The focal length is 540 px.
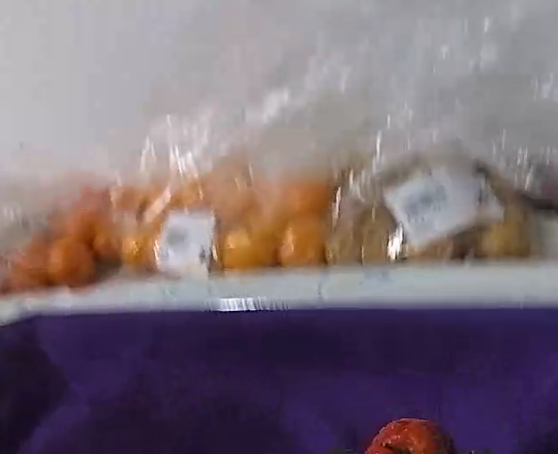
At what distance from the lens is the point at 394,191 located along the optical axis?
0.27 m

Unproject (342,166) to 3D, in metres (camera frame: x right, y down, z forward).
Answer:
(0.037, -0.037, 0.321)

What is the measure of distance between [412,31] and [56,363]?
284 mm

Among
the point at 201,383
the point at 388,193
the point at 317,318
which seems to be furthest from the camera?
the point at 388,193

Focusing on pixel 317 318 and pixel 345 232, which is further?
pixel 345 232

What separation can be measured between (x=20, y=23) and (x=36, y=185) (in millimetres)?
155

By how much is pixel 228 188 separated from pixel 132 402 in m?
0.15

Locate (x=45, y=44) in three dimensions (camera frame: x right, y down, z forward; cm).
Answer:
(-20.7, -16.2, 41.4)

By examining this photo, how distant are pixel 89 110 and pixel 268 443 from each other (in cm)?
33.7

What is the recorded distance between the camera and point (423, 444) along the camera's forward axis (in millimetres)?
107

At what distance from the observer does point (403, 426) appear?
113 mm

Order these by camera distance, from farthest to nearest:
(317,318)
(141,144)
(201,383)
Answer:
(141,144)
(201,383)
(317,318)

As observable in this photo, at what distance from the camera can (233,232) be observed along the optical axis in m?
0.31

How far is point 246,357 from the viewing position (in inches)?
9.36

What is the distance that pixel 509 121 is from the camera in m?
0.25

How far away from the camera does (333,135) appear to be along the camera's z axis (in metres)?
0.33

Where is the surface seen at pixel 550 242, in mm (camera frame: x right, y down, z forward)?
(133, 5, 241)

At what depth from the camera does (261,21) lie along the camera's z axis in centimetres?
35.0

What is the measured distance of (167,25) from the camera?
37.7cm

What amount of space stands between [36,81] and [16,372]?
0.889 feet

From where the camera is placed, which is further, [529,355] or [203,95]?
[203,95]

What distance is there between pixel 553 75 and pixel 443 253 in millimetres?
124
